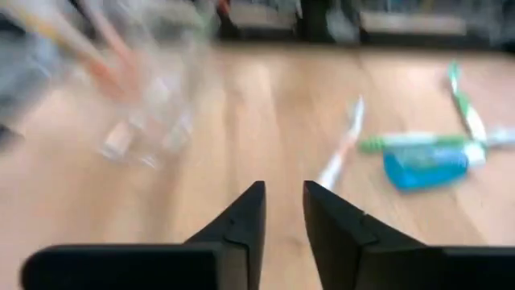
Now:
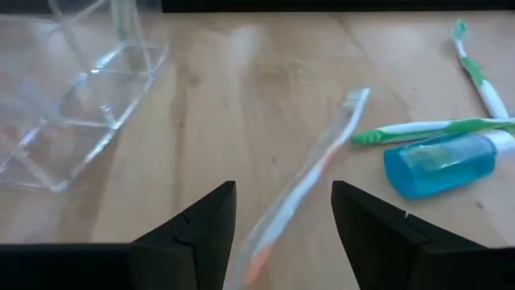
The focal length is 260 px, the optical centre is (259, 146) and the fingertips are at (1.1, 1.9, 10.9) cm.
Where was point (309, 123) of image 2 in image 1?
[328, 134]
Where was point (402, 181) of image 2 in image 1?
[397, 177]
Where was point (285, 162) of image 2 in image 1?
[310, 161]
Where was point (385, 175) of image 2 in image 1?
[384, 172]
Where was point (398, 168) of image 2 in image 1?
[394, 167]
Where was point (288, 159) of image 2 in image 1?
[313, 159]
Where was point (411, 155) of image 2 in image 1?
[403, 158]
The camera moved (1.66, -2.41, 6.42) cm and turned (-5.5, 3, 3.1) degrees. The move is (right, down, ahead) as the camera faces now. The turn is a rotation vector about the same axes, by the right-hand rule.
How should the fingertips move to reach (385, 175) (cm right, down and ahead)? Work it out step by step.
Match in image 1: (384, 172)
Lens distortion: small
Corrected for the turn = (384, 172) rotated by (5.5, -3, -3.1) degrees = (368, 140)
Shift in y = 140 - 175 = -35 px
Pixels from centre = 140 - 146 = -6 px
Depth = (focal length × move down - pixels from centre × move ahead) / shift = (260 × (-2.41) - (-6) × 6.42) / (-35) = (-626.6 - (-38.52)) / (-35) = -588.08 / (-35) = 16.8 cm
Right of the camera = (x - centre x) × depth / focal length = (385 - 259) × 16.8 / 260 = 8.1 cm
Down from the camera = (y - centre y) × depth / focal length = (175 - 146) × 16.8 / 260 = 1.9 cm
From the fingertips = (right, down, depth) - fingertips = (8.1, 1.9, 16.8) - (1.1, 1.9, 10.9) = (7.0, 0.0, 5.9) cm
Is that point where the fingertips would close? no
